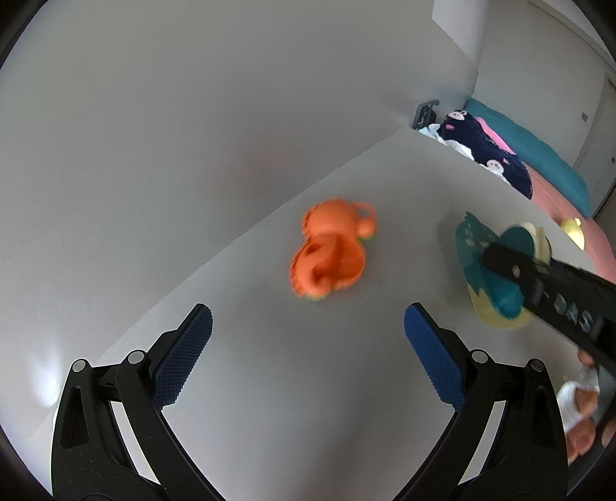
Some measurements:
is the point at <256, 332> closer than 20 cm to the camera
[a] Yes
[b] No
a

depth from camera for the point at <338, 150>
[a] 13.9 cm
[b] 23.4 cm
b

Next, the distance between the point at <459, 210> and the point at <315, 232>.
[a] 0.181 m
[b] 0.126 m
a

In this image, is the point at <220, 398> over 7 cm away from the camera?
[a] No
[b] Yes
b

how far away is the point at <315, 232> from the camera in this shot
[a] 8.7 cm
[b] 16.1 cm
b

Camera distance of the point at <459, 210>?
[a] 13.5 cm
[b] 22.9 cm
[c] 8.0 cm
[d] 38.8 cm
b

